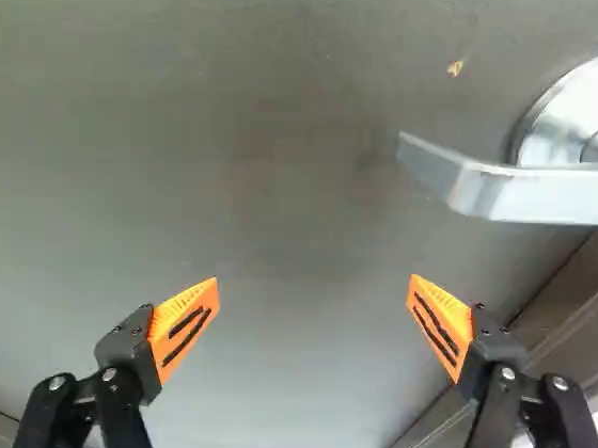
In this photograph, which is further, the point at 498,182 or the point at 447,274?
the point at 447,274

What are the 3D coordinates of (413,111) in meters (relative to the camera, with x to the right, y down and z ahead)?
(0.065, -0.064, 0.141)

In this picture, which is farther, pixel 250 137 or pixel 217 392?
pixel 217 392

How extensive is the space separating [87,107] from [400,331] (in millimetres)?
334

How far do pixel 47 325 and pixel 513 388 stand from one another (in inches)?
16.88

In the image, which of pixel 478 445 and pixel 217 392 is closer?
pixel 478 445

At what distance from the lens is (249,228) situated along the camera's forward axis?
19.9 cm

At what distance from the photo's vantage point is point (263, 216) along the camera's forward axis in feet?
0.625

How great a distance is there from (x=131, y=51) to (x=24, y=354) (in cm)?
45.1

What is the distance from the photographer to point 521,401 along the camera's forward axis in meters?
0.094

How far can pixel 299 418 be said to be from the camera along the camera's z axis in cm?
48.9

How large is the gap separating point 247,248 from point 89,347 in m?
0.284

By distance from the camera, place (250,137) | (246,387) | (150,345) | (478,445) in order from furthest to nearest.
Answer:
(246,387) > (250,137) > (150,345) > (478,445)

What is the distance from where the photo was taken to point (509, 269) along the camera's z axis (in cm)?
21.9

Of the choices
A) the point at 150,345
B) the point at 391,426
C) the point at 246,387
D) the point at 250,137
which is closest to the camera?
the point at 150,345

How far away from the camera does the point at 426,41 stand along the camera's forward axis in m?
0.121

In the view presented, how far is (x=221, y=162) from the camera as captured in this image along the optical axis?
0.544ft

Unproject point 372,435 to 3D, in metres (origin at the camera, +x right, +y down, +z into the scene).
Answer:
(0.170, 0.494, 0.578)

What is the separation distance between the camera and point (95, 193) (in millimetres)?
184

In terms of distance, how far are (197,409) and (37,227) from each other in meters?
0.415

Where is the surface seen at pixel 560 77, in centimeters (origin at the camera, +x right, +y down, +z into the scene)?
(14.0, -7.9, 12.6)

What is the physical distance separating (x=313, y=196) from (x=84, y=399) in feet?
0.498

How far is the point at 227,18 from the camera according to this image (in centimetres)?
12.1
